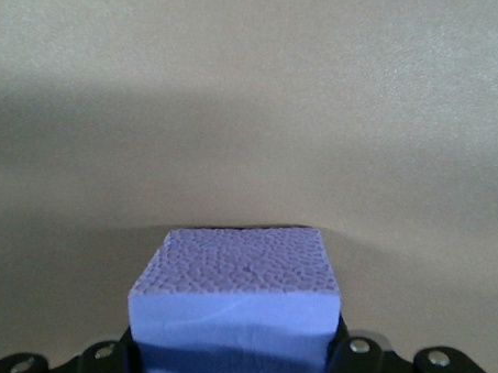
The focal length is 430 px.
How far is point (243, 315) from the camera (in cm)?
11.2
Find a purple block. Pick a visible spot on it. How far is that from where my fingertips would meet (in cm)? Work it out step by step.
Where the fingertips would meet: pixel (242, 305), depth ≈ 16.4 cm
Purple block: pixel (235, 307), depth ≈ 11.2 cm
Ahead = object depth − fingertip depth = 11.2 − 16.4 = -5.2 cm
Right of the fingertips ≈ 0.2 cm
Down from the fingertips ≈ -1.8 cm
Straight-line distance = √(ahead² + right² + down²) = √((-5.2)² + 0.2² + (-1.8)²) = 5.5 cm
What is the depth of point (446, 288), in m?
0.18
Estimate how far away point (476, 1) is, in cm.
16.7
